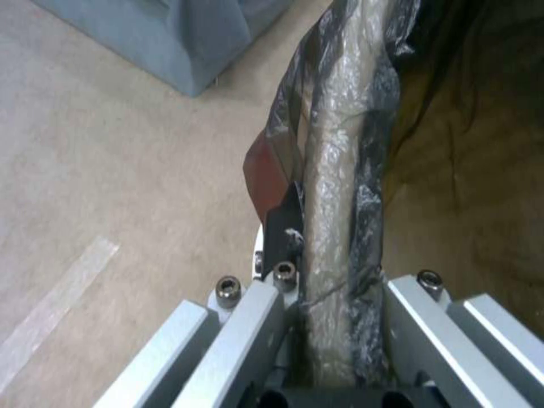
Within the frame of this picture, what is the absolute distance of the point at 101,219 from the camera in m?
0.50

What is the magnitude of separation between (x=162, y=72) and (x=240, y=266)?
0.44 metres

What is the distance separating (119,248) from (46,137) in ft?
0.91

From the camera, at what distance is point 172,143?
0.62 meters

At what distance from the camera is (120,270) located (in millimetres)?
464

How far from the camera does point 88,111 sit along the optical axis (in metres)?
0.63

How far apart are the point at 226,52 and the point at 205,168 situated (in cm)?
19.2

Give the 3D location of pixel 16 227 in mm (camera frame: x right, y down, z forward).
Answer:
(-438, 25, 470)

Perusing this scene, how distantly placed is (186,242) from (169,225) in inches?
1.76

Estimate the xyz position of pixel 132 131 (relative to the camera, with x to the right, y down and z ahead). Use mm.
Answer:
(-313, -129, 619)

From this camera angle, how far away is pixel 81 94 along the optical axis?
650 millimetres

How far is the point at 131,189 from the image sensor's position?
54.4 centimetres

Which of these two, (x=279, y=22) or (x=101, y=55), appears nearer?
(x=101, y=55)

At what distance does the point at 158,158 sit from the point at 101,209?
0.14 meters

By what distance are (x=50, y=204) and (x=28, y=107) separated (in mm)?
232

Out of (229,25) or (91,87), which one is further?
(91,87)

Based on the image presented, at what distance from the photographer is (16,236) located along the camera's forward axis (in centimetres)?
46.3

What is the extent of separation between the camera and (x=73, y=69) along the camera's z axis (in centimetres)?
68.5

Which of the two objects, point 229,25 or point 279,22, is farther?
point 279,22

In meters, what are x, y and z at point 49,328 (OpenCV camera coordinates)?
(-0.328, 0.134, 0.405)

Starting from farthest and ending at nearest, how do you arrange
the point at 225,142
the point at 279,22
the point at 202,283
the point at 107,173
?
1. the point at 279,22
2. the point at 225,142
3. the point at 107,173
4. the point at 202,283

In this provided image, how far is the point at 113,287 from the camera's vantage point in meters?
0.45

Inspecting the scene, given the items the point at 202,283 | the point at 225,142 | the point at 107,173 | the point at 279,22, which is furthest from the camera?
the point at 279,22
